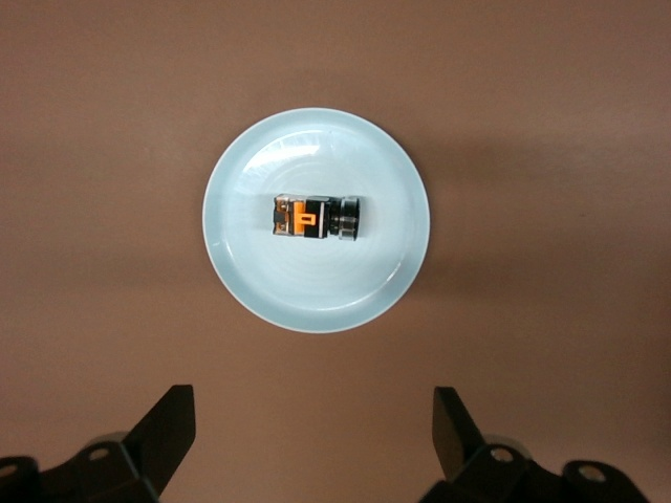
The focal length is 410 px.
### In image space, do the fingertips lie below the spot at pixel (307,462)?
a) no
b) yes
a)

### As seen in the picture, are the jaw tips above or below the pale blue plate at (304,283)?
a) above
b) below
b)

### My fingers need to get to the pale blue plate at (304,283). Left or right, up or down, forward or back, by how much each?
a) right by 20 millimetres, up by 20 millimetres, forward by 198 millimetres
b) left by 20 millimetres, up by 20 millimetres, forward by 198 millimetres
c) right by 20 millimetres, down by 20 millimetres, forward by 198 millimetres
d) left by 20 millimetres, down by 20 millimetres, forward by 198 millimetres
b)

